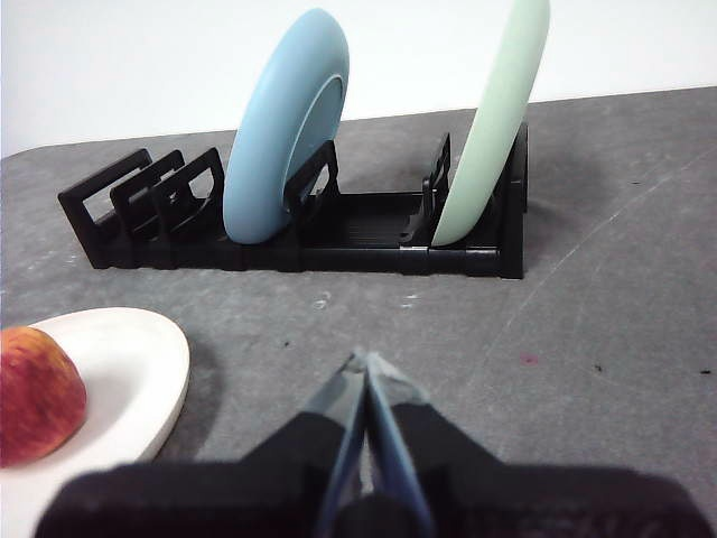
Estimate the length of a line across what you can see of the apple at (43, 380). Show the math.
Real span ≈ 7.0 cm
Opposite edges: (43, 332), (43, 457)
Span in pixels = 457 - 332 = 125 px
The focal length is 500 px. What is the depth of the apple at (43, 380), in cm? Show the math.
Distance = focal length * real span / span in pixels = 500 * 7.0 / 125 = 28.0 cm
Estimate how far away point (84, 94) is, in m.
0.857
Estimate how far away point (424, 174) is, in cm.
55.7
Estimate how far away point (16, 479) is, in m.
0.281
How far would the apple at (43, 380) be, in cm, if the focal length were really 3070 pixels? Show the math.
Distance = focal length * real span / span in pixels = 3070 * 7.0 / 125 = 171.9 cm
